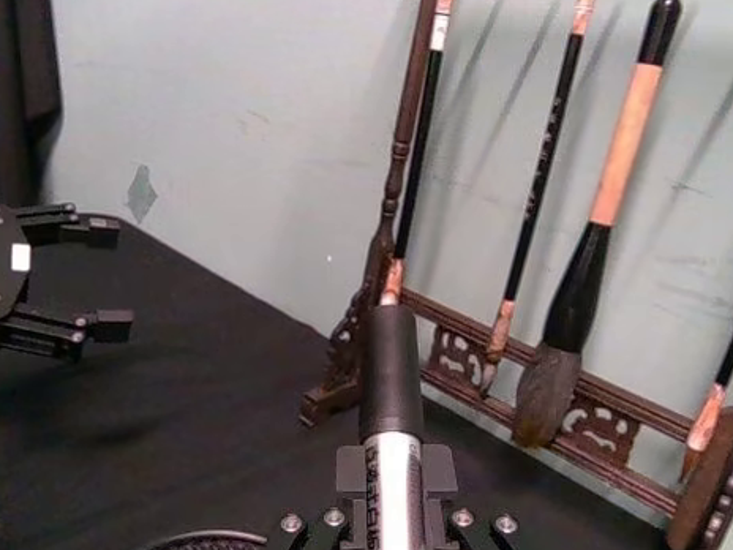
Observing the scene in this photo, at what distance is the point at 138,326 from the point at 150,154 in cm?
28.7

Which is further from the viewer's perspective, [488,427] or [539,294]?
[488,427]

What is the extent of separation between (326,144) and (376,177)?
65mm

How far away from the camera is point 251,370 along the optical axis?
51.4 cm

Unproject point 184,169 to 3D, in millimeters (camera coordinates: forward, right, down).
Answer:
(713, -210, -121)

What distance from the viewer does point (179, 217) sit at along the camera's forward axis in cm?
73.3

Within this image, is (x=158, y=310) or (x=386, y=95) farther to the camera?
(x=158, y=310)

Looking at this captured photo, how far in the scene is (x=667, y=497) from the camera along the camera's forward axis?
13.57 inches

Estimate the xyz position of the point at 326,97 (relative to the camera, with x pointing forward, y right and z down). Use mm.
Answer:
(547, -36, -157)

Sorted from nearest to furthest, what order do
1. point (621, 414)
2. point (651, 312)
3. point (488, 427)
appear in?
point (621, 414) → point (651, 312) → point (488, 427)

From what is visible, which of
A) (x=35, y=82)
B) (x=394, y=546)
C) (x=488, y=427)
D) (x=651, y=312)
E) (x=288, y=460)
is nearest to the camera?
(x=394, y=546)

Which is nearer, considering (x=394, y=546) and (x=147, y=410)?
(x=394, y=546)

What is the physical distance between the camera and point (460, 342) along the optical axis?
42.3 centimetres

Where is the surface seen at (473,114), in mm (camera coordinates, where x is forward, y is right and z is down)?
(451, 77, -117)

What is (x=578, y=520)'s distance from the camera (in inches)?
15.84

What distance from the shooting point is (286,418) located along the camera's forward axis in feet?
1.51

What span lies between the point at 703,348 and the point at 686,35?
18.3 cm

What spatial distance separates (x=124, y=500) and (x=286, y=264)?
30.1cm

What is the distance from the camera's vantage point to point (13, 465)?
36.9cm

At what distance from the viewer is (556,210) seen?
0.42 meters

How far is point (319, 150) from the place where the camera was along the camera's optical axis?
0.56 metres

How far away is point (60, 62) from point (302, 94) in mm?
514

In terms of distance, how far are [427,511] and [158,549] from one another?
120 millimetres
